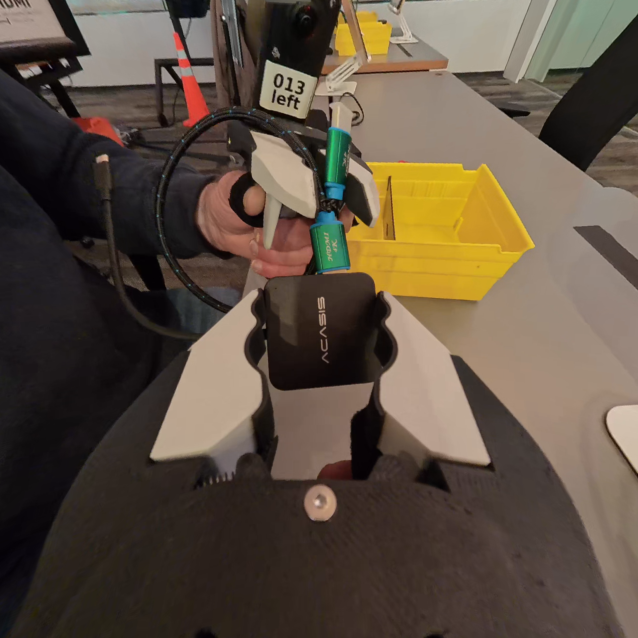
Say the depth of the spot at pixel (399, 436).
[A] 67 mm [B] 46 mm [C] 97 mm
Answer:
[A] 67 mm
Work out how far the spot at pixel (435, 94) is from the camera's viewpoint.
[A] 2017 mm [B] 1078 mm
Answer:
[B] 1078 mm
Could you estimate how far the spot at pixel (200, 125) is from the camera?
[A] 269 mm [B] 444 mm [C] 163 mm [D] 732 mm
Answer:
[C] 163 mm
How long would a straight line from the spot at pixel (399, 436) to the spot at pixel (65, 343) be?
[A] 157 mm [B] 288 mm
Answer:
[B] 288 mm
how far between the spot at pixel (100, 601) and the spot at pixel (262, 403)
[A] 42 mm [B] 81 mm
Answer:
[A] 42 mm
